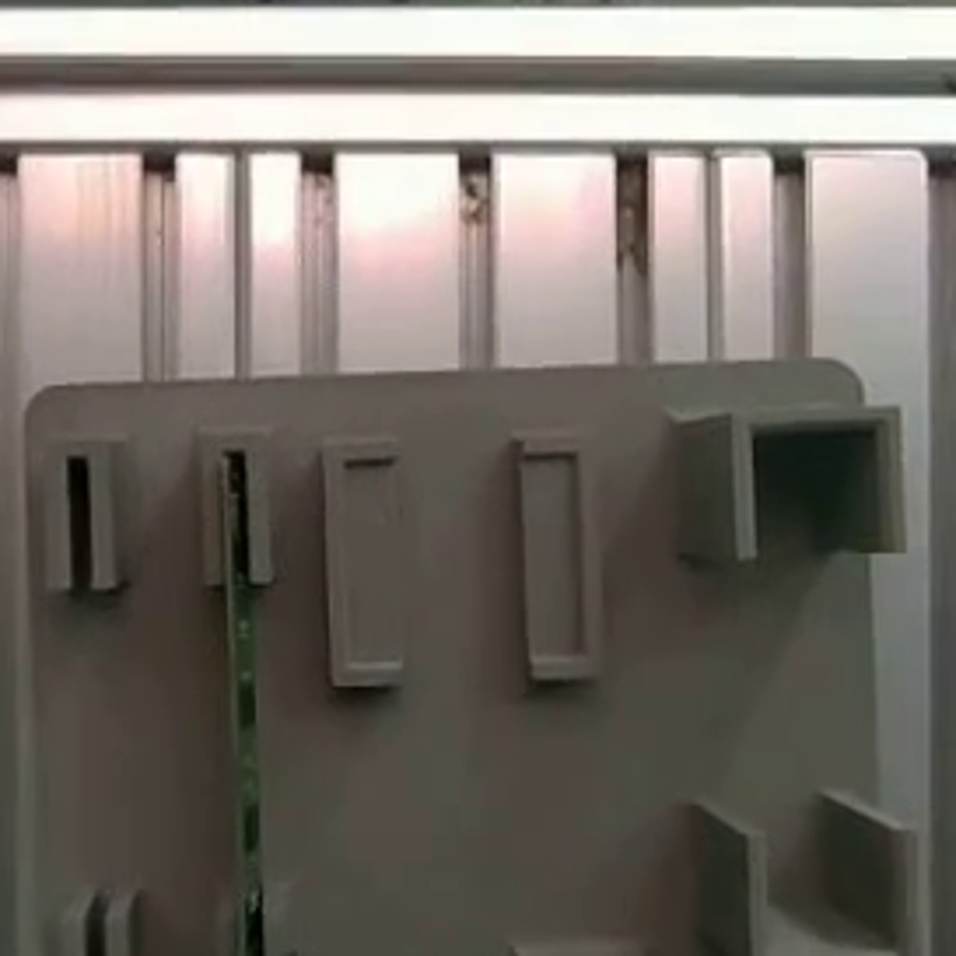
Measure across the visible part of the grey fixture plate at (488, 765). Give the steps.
Actual size ≈ 20.6 cm
Edge pixels: (36, 828), (872, 797)
Apparent size = sqrt((872 - 36)^2 + (828 - 797)^2) = 837 px
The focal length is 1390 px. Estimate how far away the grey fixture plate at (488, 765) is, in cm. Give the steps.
Depth = focal length * actual size / apparent size = 1390 * 20.6 / 837 = 34.2 cm
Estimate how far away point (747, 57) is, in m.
0.35
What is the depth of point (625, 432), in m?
0.34
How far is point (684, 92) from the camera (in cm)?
35.3
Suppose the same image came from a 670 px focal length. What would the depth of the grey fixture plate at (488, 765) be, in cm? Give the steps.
Depth = focal length * actual size / apparent size = 670 * 20.6 / 837 = 16.5 cm
